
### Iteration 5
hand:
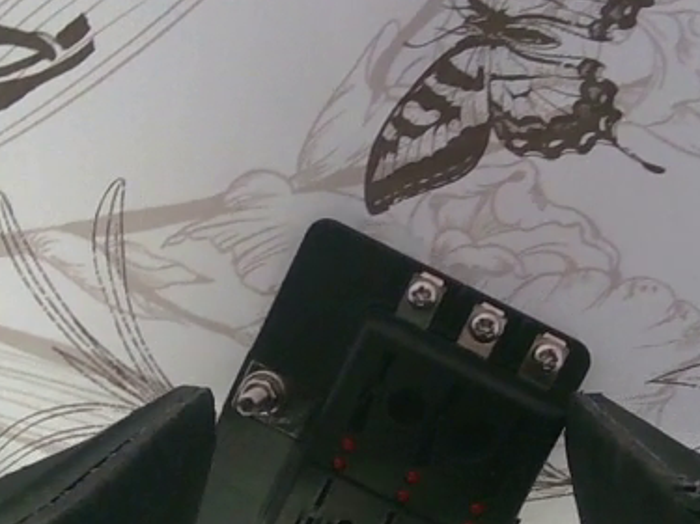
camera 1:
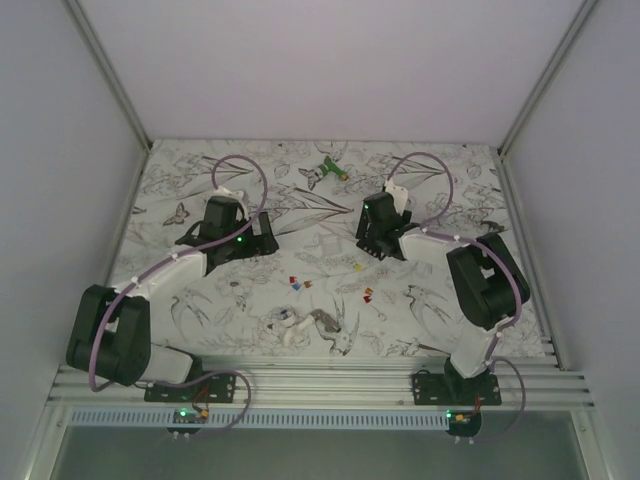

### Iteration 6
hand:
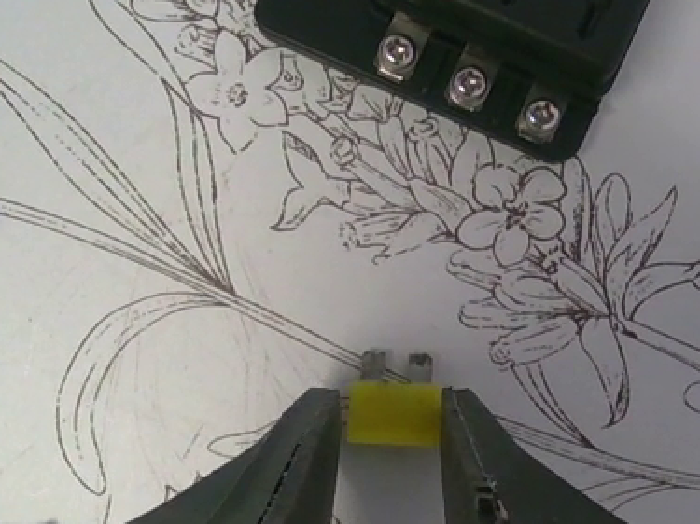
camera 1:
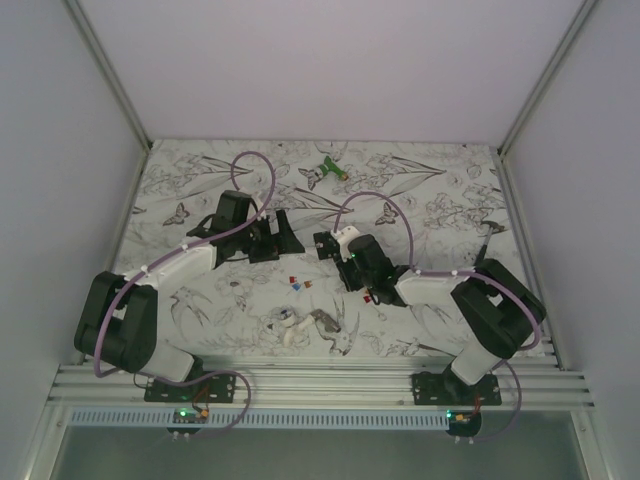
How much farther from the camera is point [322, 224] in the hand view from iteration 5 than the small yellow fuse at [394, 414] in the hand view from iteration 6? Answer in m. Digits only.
0.024
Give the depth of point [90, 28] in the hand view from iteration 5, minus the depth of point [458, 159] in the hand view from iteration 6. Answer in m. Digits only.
0.031
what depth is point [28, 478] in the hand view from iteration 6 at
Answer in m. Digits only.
0.157
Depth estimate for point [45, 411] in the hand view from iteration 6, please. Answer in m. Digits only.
0.157
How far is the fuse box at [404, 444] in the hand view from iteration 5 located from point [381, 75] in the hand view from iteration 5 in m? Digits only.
0.084
